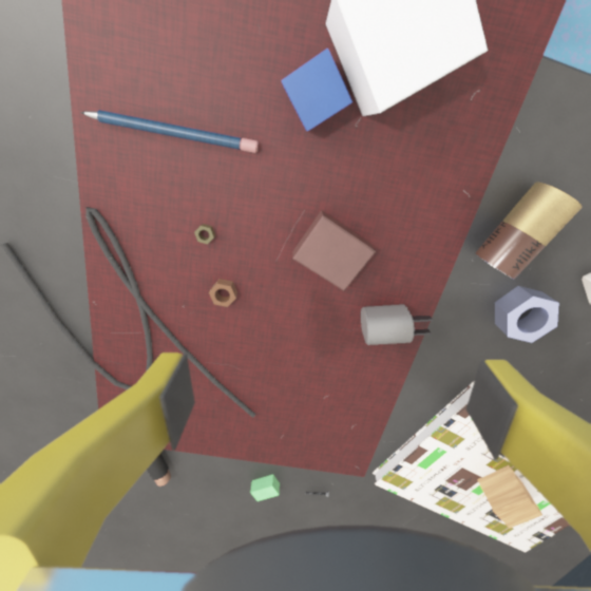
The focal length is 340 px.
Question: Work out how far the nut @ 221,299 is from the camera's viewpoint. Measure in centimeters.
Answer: 28.5

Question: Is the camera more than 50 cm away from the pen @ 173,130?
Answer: no

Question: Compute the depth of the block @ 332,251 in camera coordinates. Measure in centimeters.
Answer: 24.9

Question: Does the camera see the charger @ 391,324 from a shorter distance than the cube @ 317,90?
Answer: no

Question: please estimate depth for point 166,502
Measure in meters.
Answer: 0.416

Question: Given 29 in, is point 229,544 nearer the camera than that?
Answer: yes

